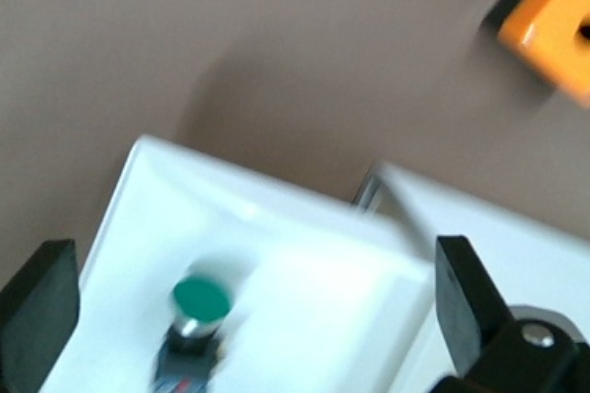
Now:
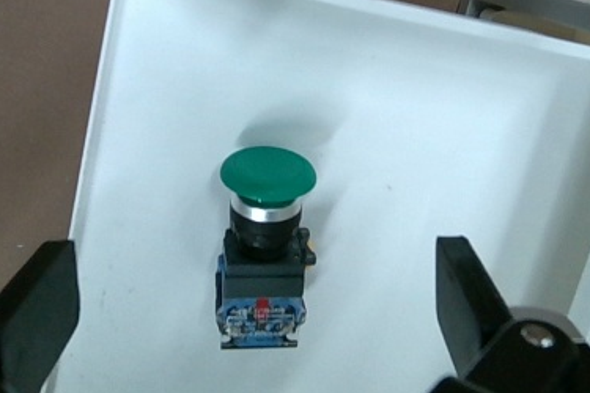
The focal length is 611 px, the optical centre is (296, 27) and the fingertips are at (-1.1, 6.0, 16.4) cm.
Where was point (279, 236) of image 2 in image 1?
[200, 342]
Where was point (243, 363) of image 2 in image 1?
out of view
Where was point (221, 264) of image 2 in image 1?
[162, 350]
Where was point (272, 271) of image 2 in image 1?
[194, 360]
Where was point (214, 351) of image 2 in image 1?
out of view
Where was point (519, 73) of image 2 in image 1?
[379, 261]
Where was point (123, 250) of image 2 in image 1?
[98, 332]
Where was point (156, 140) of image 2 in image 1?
[133, 262]
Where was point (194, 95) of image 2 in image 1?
[163, 236]
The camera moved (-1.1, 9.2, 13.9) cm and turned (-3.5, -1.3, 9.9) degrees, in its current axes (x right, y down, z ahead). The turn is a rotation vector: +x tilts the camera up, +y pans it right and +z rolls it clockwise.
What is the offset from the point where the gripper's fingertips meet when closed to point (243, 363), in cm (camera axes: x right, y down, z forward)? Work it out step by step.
Match in image 1: out of view, so can't triangulate
Depth ~ 28.3 cm
Right of the camera ~ -2.5 cm
Down from the camera ~ 15.8 cm
From the fingertips = (right, down, depth) - fingertips = (-2.5, 15.8, 28.3) - (-1.1, 6.0, 16.4) = (-1.4, 9.8, 11.9) cm
Between the fingers? no
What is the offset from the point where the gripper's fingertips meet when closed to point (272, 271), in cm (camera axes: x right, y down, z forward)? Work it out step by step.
Match in image 1: (194, 360)
Lens distortion: too large to triangulate
Depth ~ 23.9 cm
Right of the camera = (x - centre x) * depth / focal length = (272 - 296) * 23.9 / 611 = -0.9 cm
Down from the camera = (y - centre y) * depth / focal length = (271 - 27) * 23.9 / 611 = 9.5 cm
From the fingertips = (right, down, depth) - fingertips = (-0.9, 9.5, 23.9) - (-1.1, 6.0, 16.4) = (0.2, 3.5, 7.5) cm
Between the fingers? no
